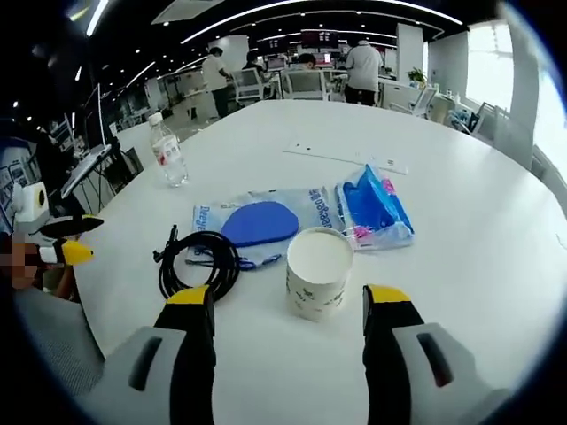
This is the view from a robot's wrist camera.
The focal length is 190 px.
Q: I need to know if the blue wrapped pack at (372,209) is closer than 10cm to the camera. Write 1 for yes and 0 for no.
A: 0
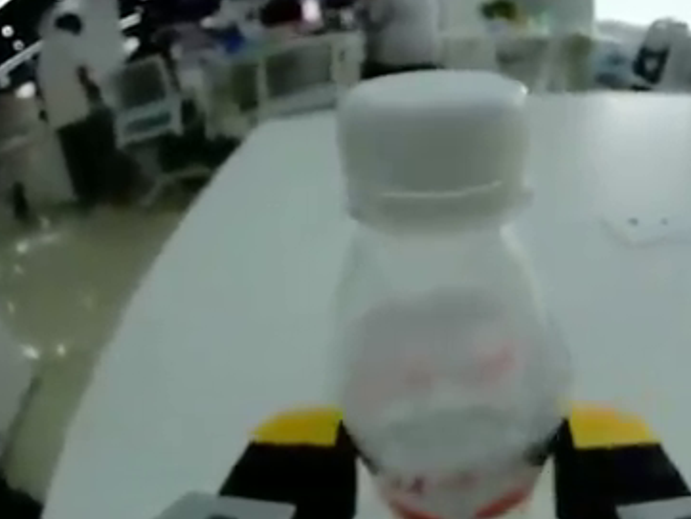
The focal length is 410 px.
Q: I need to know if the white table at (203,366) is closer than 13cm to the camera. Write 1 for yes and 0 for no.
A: 0
